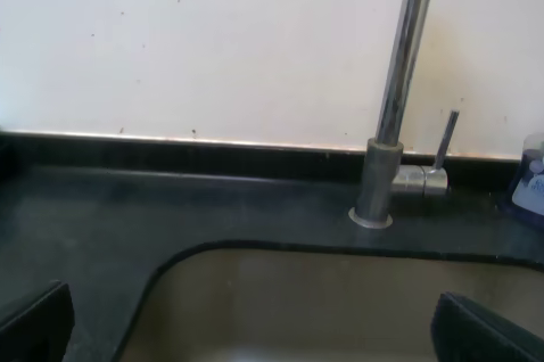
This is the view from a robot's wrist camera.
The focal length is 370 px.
**Measuring the gap starting at the gripper and ending at the tall tap at x=401, y=97, which direction would the ruler point, from the camera's view, left or right?**
Right

**Which way, right or left, would I slide the gripper in a photo edit to move it away from the tall tap at x=401, y=97?**
Left

